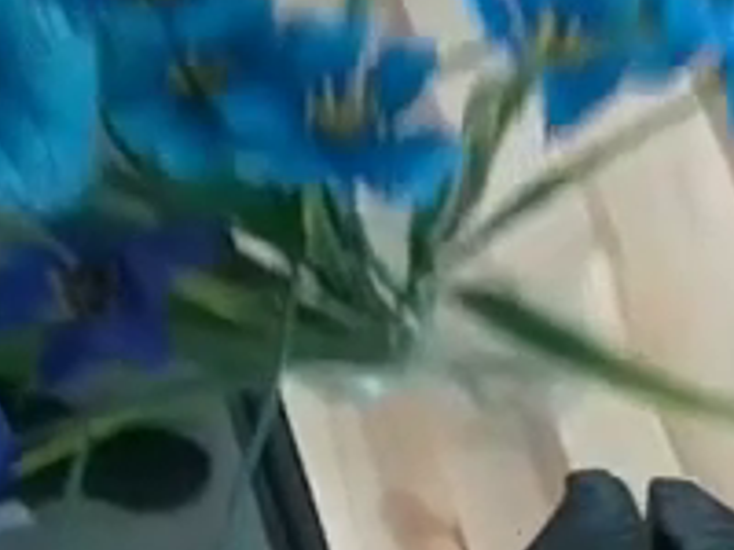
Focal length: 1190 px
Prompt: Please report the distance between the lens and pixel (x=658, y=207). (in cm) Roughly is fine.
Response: Depth: 41 cm.

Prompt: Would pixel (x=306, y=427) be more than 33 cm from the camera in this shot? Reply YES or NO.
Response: YES

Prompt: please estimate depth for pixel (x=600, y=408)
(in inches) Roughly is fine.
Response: I'd say 16 in.

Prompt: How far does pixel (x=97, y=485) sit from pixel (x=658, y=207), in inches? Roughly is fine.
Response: I get 44 in.

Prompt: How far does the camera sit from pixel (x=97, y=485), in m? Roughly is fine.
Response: Somewhere near 1.42 m.

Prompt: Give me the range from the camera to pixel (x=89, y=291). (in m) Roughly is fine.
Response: The camera is 0.18 m from pixel (x=89, y=291).

